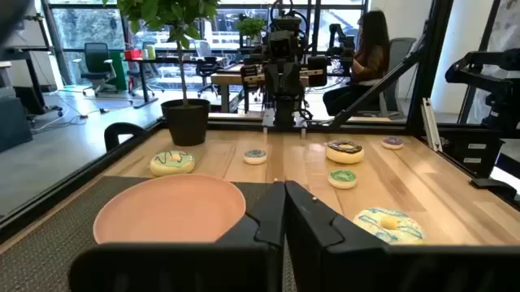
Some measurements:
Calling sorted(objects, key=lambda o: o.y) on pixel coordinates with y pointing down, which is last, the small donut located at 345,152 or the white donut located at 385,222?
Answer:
The white donut.
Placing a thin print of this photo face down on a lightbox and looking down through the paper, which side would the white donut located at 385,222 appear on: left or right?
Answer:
Left.
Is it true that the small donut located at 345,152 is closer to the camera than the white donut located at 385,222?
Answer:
No.
